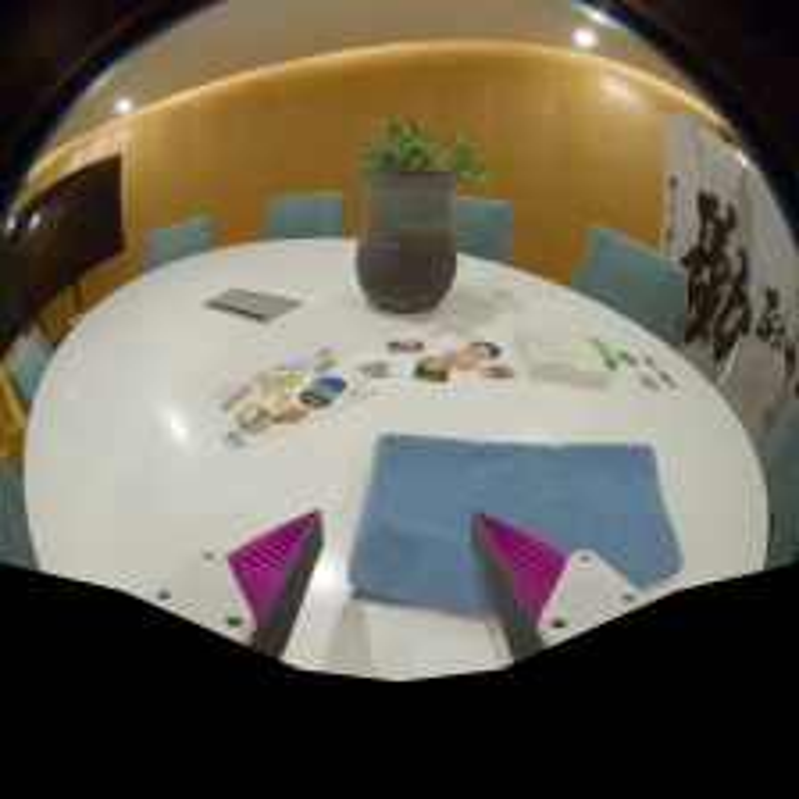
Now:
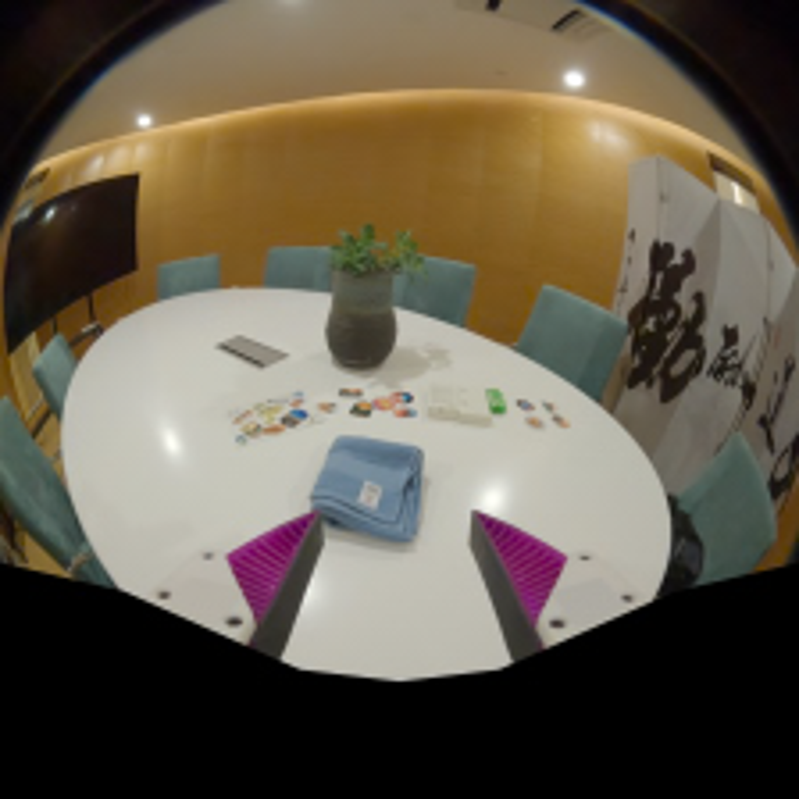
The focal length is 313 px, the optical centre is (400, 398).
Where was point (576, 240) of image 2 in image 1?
[603, 188]
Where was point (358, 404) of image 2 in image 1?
[424, 362]
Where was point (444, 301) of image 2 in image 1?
[479, 243]
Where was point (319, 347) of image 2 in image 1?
[345, 289]
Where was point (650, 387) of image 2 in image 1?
[705, 343]
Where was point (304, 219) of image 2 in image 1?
[304, 175]
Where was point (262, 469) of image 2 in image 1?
[277, 494]
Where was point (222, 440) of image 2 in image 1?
[206, 441]
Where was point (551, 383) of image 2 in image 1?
[636, 333]
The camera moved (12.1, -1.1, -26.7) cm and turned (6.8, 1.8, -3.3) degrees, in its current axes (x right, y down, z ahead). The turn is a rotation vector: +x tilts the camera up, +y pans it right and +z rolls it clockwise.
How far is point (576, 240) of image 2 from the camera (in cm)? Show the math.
Match in image 1: (603, 188)
Lens distortion: too large to triangulate
Depth by eye ≈ 200.8 cm
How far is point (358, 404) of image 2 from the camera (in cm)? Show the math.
Match in image 1: (424, 362)
Lens distortion: small
With the camera's turn undone = (424, 362) rotated by (-6.8, -1.8, 3.3) degrees = (415, 400)
Disparity in x = 415 - 358 = 57 px
Pixels from centre = 415 - 400 = 15 px
Depth = (focal length * move right - pixels from centre * move ahead) / disparity = (313 * 12.1 - 15 * (-26.7)) / 57 = (3787.3 - (-400.5)) / 57 = 4187.8 / 57 = 73.5 cm
